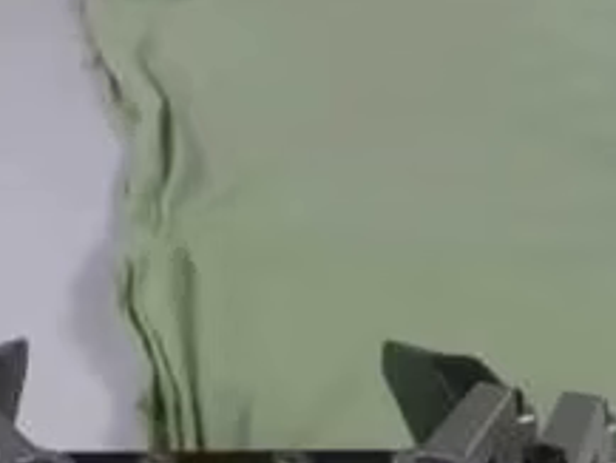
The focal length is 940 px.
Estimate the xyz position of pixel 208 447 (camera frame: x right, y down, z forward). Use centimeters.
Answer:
(-2.8, 5.9, 26.5)

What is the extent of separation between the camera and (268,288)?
1.047 ft

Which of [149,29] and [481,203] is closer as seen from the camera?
[481,203]

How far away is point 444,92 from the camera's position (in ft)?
1.459

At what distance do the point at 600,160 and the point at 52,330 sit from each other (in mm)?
231

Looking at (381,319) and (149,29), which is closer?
(381,319)

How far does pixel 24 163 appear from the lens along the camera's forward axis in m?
0.389

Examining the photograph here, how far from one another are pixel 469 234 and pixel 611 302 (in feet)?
0.176

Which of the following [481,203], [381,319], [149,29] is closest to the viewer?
[381,319]

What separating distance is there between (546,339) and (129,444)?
131mm

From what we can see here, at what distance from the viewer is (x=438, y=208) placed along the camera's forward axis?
1.203 ft

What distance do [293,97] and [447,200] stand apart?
101 millimetres

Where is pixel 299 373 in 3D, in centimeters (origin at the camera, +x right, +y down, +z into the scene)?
(-0.4, 4.1, 28.6)

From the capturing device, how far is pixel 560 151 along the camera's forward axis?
0.406 m

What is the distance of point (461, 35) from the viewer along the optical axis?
1.625 feet

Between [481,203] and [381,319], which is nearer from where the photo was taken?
[381,319]

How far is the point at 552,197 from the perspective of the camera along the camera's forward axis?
1.233 feet

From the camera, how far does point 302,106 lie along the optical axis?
43.1 cm

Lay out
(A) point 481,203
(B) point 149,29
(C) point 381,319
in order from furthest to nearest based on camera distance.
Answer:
1. (B) point 149,29
2. (A) point 481,203
3. (C) point 381,319

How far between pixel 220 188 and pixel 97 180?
52mm

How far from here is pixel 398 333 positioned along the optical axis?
0.305 meters

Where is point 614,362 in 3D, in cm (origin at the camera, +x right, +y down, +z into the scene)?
(8.8, 3.7, 29.8)

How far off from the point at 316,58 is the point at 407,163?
0.105m
